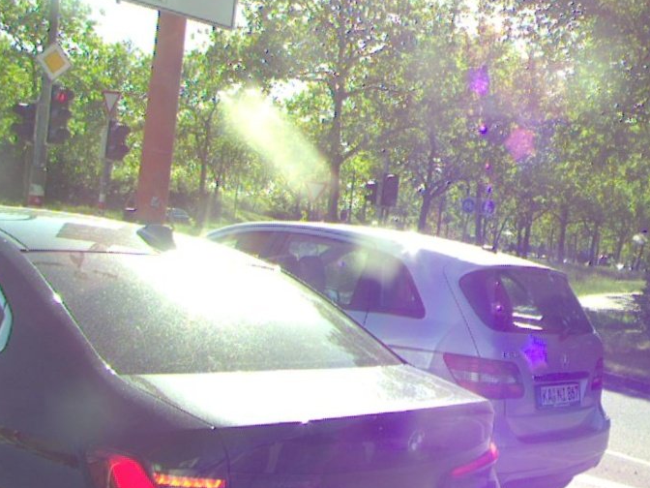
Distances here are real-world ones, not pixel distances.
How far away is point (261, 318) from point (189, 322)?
1.07ft

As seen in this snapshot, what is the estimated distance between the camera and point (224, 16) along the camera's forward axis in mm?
14175

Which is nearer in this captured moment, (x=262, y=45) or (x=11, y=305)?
(x=11, y=305)

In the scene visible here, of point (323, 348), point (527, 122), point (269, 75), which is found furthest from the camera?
point (269, 75)

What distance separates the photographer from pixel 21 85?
4497cm

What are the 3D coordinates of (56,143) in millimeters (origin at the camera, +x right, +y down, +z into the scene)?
(-3732, -1370, 14522)

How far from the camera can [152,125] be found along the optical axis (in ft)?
185

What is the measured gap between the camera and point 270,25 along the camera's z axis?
3530cm

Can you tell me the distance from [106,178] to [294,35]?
154 feet

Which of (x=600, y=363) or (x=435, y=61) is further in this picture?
(x=435, y=61)

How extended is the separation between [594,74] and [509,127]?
14.8 ft

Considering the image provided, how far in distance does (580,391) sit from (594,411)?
0.35 metres

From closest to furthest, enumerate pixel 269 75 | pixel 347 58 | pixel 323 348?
1. pixel 323 348
2. pixel 269 75
3. pixel 347 58

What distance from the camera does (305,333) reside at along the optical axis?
10.8ft

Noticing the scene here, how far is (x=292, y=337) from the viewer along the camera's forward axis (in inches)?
128

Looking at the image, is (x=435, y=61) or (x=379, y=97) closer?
(x=435, y=61)

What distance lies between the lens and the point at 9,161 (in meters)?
81.0

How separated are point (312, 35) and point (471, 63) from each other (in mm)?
5674

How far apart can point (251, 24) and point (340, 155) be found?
548 centimetres

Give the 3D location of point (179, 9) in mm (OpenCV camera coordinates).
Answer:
(-1935, -3105, 13780)

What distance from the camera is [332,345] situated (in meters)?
3.26

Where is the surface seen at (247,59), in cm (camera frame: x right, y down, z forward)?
(-276, -670, 3731)

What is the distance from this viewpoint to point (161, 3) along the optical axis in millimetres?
13598
